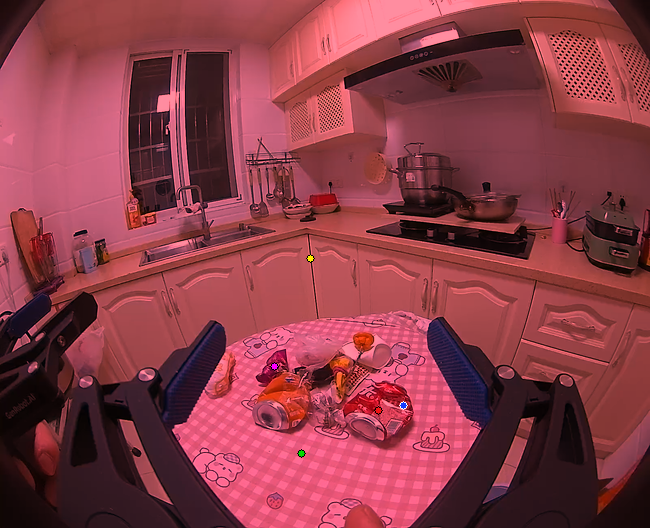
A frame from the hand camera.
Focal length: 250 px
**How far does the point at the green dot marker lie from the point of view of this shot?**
0.270 meters

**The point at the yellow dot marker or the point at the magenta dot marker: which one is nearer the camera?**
the point at the magenta dot marker

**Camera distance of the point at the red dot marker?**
0.315 meters

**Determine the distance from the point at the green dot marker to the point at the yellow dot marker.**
1.276 meters

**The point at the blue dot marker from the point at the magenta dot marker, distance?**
0.249 meters

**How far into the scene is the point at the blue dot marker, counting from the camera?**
0.312 meters

